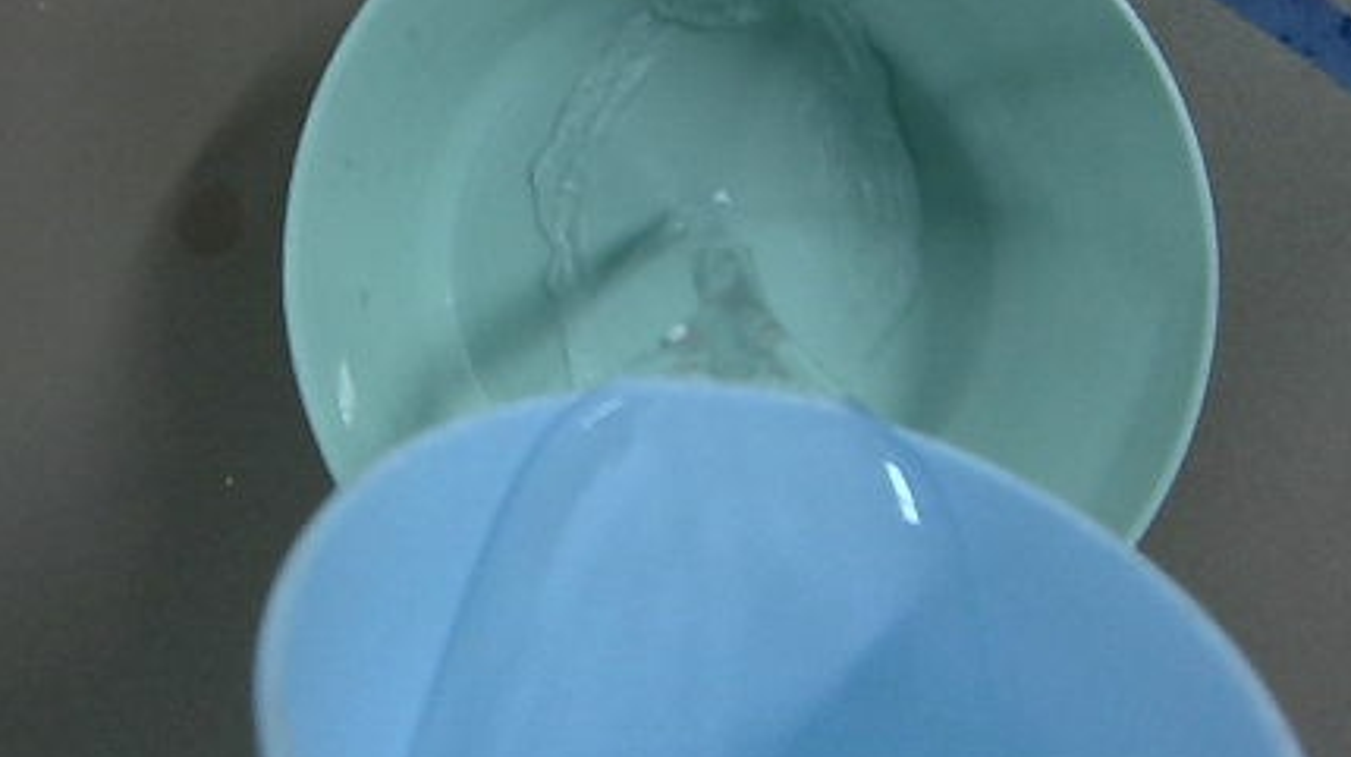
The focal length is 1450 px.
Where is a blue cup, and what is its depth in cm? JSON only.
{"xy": [793, 610], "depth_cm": 15.4}
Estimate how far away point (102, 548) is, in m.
0.23
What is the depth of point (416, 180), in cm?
21.9
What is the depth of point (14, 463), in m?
0.24
